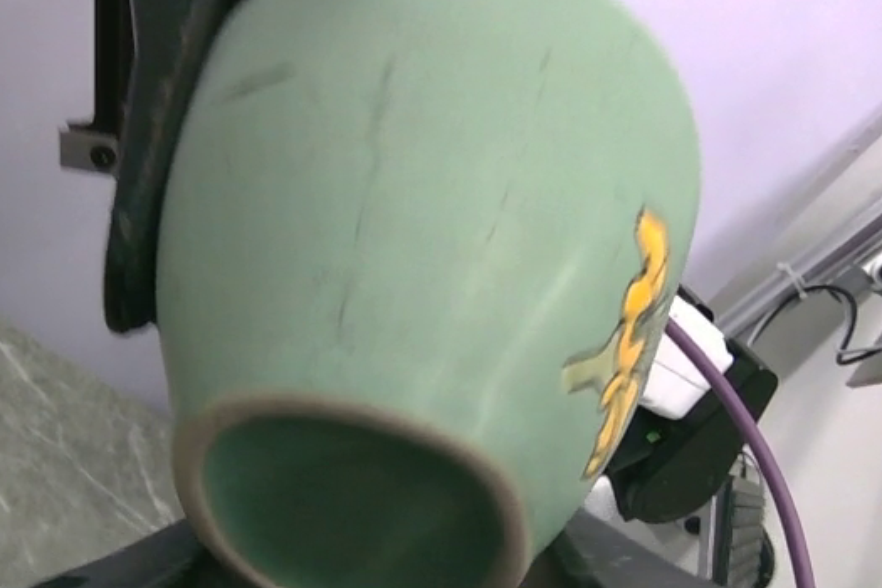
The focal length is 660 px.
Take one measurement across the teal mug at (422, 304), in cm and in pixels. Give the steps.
Physical size ~ 6.5 cm
Edge pixels: (158, 304), (669, 304)
Size in the image = 669 - 158 = 511 px
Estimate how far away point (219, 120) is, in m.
0.08
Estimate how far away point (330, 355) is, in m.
0.07
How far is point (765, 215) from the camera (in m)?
0.71
